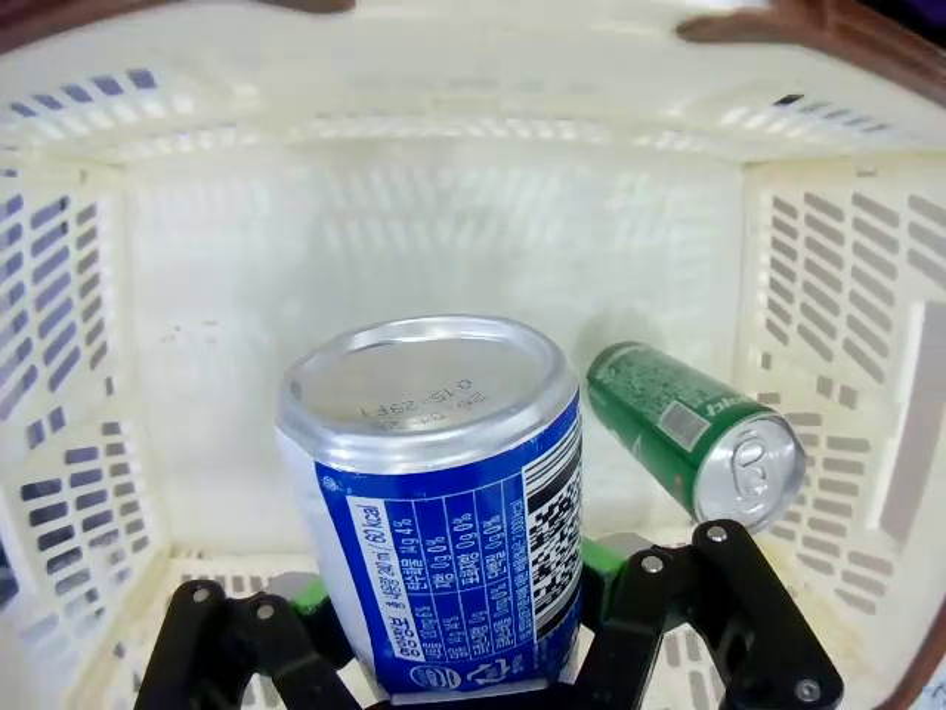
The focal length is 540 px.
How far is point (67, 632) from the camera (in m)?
0.163
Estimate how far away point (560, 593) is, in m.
0.101
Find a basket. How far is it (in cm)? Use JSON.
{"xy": [241, 184], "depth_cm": 24.7}
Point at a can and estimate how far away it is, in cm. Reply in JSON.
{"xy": [432, 429], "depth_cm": 8.3}
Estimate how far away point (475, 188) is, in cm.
26.5
